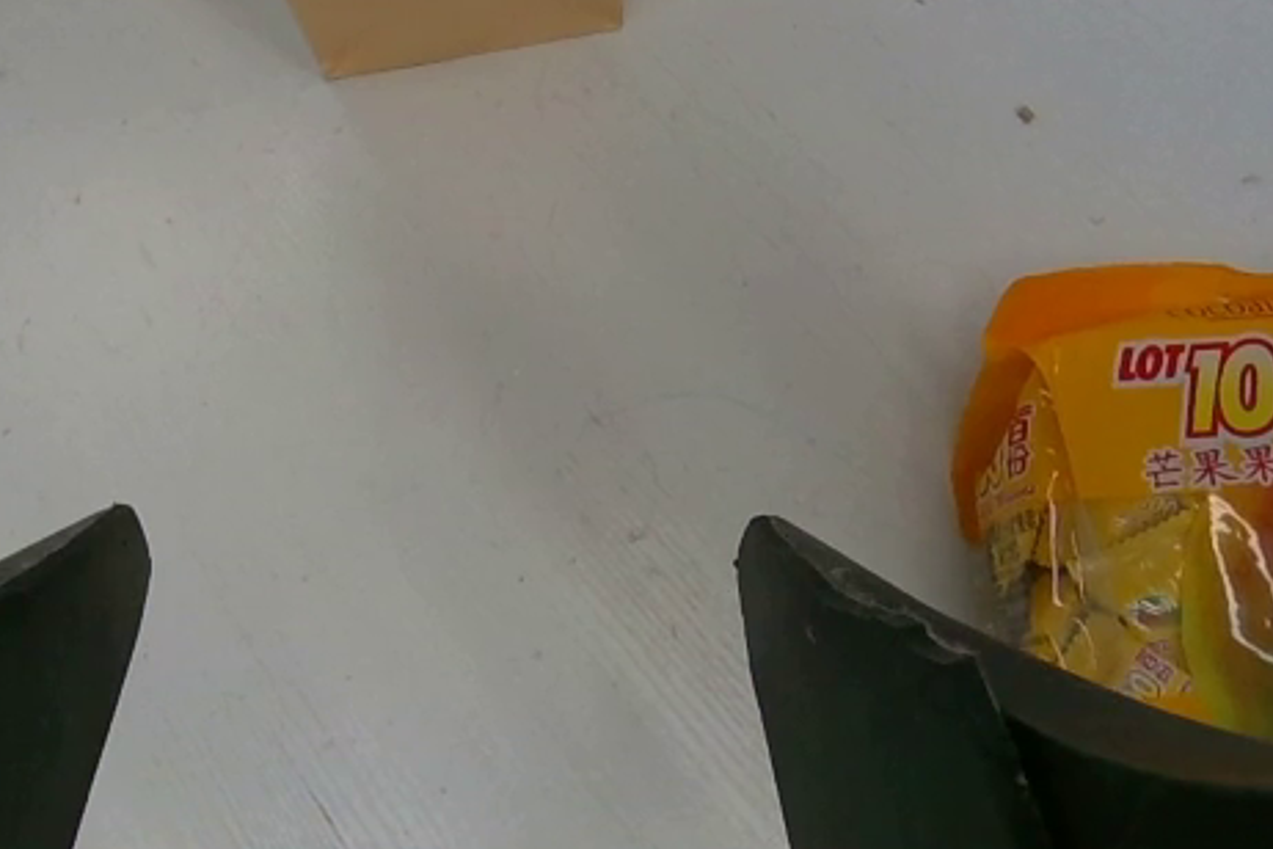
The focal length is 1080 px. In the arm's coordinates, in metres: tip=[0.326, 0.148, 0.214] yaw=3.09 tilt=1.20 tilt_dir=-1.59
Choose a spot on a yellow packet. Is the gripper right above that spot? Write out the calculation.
Yellow packet: at (1161, 445)
Going straight down, the gripper lands at: (518, 668)
Offset right in the picture ≈ 0.168 m
Offset up in the picture ≈ 0.049 m
Picture right, in the arm's axes = (cos(yaw), sin(yaw)) = (cos(3.09), sin(3.09)) = (-0.999, 0.052)
Picture up, in the arm's axes = (-sin(yaw), cos(yaw)) = (-0.052, -0.999)
Move = offset right × picture right + offset up × picture up = 0.168 × (-0.999, 0.052) + 0.049 × (-0.052, -0.999) = (-0.170, -0.040) m
Goal = tip + move = (0.326, 0.148) + (-0.170, -0.040) = (0.156, 0.108) m
Distance to move = √((-0.170)² + (-0.040)²) = 0.175 m
Lined up (within 0.02 m)? 0.175 ≥ 0.02, so no
